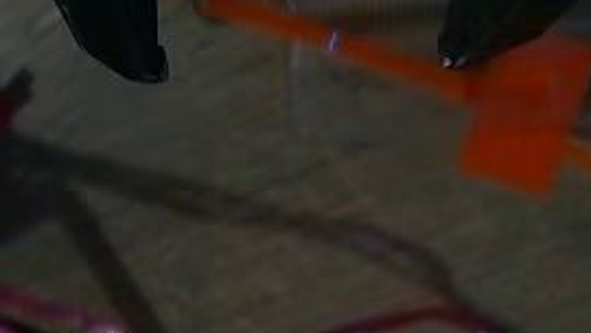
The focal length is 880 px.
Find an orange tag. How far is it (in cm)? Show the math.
Pixel: (530, 90)
Edges: (473, 90), (573, 122)
Span in the image = √((573 − 473)² + (122 − 90)²) = 105 px
Physical span ≈ 1.8 cm
Distance = focal length × physical span / span in the image = 880 × 1.8 / 105 = 15.1 cm
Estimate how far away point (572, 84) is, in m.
0.146
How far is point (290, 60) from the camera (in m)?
0.154
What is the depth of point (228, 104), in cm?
16.2
